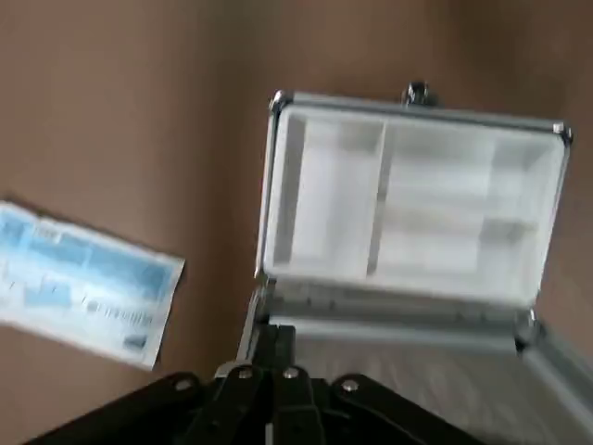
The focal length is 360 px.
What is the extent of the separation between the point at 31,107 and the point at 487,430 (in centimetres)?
52.0

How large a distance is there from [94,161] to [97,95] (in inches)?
2.90

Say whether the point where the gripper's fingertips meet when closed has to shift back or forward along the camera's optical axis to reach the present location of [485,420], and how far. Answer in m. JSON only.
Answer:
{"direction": "forward", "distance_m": 0.073}

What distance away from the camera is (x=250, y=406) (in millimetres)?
97

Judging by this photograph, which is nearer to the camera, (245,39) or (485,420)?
(485,420)

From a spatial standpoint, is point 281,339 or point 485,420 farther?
point 485,420

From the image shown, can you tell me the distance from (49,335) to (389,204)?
431mm

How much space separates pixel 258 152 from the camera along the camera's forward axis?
40.7 cm

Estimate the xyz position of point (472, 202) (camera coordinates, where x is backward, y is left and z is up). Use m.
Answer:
(-0.338, -0.164, 0.024)

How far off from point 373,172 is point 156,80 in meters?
0.26

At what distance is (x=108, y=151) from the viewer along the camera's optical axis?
0.41m

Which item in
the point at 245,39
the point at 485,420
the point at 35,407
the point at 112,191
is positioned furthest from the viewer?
the point at 35,407

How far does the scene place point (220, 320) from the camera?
441 mm

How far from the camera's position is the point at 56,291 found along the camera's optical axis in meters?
0.42

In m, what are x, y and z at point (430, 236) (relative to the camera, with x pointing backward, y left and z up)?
(-0.345, -0.127, -0.009)

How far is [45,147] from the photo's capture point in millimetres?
405

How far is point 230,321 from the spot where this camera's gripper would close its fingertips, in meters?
0.30

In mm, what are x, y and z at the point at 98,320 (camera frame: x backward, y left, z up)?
(-428, 239, -111)

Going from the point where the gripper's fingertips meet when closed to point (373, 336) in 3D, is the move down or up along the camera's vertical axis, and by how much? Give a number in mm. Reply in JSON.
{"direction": "down", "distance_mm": 42}

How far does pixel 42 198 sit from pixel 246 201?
0.24 meters

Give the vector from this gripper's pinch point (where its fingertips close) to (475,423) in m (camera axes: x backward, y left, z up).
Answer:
(-0.069, -0.121, -0.073)

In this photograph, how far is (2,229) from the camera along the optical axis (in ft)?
1.34

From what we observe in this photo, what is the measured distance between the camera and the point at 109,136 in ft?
1.32

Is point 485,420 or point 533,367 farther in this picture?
point 533,367

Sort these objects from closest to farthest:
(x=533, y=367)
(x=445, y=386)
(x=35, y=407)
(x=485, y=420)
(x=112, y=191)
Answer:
(x=485, y=420) → (x=445, y=386) → (x=533, y=367) → (x=112, y=191) → (x=35, y=407)

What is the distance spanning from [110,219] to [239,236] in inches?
6.01

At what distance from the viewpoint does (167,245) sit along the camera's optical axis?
42.6 cm
